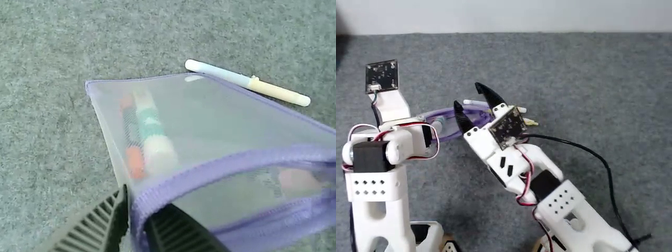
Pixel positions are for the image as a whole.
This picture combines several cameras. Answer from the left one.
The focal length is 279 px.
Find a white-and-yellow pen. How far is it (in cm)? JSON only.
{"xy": [248, 82], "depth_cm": 30.2}
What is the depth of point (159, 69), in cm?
30.4
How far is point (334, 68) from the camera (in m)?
0.326
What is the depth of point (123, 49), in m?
0.304
